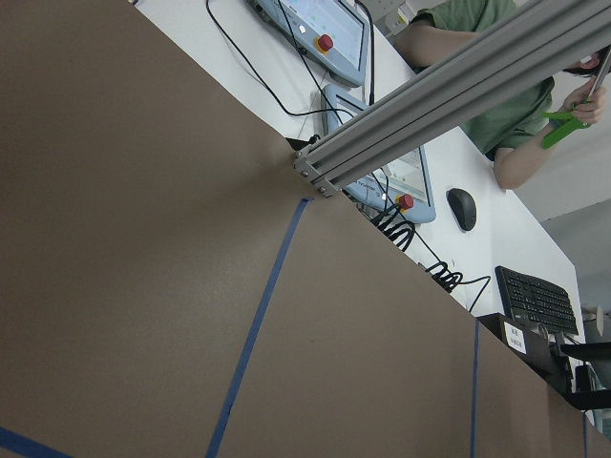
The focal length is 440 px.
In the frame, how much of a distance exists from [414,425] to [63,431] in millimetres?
408

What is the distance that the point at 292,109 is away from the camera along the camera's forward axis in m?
0.77

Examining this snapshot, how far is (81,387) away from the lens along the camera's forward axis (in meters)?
0.32

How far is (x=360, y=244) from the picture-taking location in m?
0.60

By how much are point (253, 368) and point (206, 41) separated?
1.673ft

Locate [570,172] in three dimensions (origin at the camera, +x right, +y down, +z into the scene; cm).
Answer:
(132.8, -29.8, 222.5)

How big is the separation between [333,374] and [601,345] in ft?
2.08

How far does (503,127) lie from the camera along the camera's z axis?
1324mm

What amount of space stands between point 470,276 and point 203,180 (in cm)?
74.7

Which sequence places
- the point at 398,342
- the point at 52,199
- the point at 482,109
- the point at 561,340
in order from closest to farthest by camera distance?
1. the point at 52,199
2. the point at 482,109
3. the point at 398,342
4. the point at 561,340

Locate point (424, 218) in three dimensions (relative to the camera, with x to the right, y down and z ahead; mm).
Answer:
(238, -27, 894)

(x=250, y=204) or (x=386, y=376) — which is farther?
(x=386, y=376)

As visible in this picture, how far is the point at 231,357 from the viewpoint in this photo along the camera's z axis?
16.32 inches

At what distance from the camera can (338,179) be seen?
55.6 cm

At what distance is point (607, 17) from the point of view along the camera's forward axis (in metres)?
0.35

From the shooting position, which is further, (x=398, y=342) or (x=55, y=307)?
(x=398, y=342)

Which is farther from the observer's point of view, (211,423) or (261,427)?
(261,427)

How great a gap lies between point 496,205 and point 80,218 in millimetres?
1158

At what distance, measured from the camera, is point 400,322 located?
607 millimetres

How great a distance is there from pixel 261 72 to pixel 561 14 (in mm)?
495

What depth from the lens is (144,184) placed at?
41.2 centimetres

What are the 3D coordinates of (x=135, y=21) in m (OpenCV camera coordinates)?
(-0.180, -0.222, 0.467)

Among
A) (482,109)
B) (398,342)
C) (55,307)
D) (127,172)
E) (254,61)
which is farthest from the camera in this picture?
(254,61)
